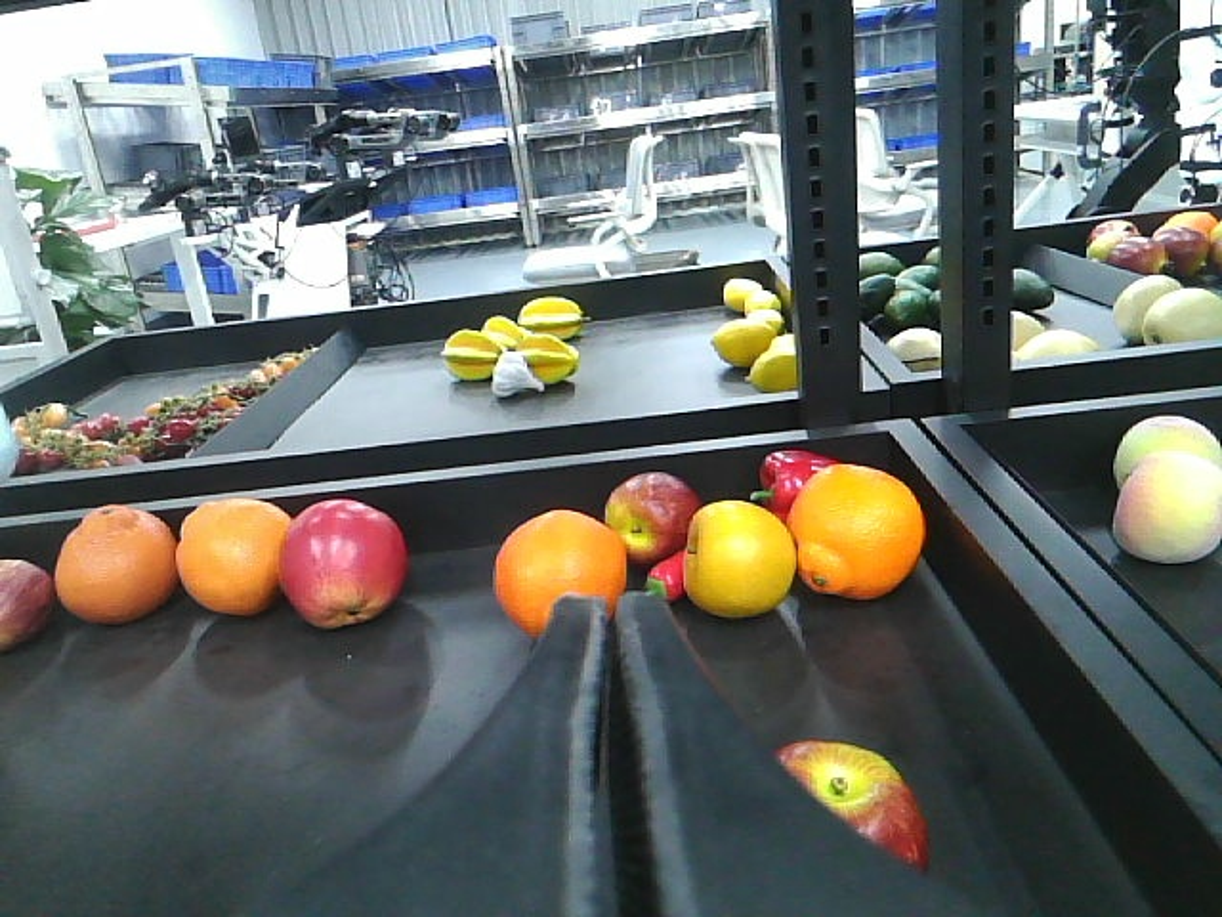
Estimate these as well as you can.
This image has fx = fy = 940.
(1) the yellow apple at (x=739, y=554), width
Solution: ~7.7 cm.
(2) Is the red pepper nearer to the camera than the yellow apple at (x=739, y=554), or the other way round?
Solution: The yellow apple.
(3) How far does the camera sit from the red apple at (x=863, y=795)?
Solution: ~39.2 cm.
